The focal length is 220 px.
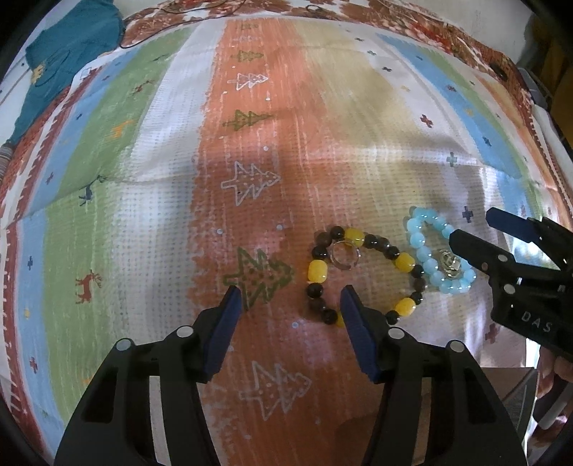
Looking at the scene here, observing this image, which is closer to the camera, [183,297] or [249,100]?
[183,297]

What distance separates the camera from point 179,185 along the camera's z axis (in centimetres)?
14.1

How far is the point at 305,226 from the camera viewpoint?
14.1 cm

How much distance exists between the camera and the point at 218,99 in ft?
0.568

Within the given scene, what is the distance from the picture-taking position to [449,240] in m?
0.133

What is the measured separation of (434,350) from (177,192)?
17.2 centimetres

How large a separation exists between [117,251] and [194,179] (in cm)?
7.8

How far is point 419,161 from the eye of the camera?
0.164m

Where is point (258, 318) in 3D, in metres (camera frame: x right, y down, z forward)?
(-0.018, 0.047, 0.119)

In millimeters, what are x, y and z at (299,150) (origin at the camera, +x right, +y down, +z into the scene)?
(7, -66, 158)

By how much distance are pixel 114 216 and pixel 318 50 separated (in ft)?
1.021

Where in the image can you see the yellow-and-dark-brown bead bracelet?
[362, 276]

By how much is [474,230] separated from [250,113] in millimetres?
227

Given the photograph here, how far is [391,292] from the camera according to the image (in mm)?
131

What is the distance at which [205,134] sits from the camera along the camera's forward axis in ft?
0.517

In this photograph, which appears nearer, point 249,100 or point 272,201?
point 272,201

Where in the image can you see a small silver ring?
(342,255)

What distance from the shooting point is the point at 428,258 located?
0.447 ft

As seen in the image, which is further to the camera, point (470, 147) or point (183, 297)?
point (470, 147)
